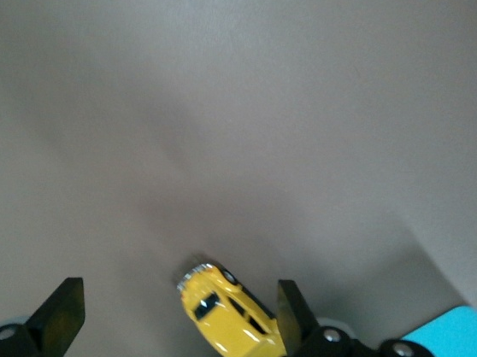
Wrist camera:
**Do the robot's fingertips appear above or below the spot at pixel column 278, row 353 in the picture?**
Above

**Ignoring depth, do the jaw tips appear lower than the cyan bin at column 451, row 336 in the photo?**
Nope

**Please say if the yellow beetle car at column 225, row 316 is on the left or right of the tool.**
Right

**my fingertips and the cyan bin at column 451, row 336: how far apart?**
About 244 millimeters

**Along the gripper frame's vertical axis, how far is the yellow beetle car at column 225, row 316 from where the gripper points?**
65 millimeters down

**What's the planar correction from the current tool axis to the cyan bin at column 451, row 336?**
209 millimeters right / 88 millimeters down

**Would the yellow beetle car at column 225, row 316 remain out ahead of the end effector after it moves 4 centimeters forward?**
Yep

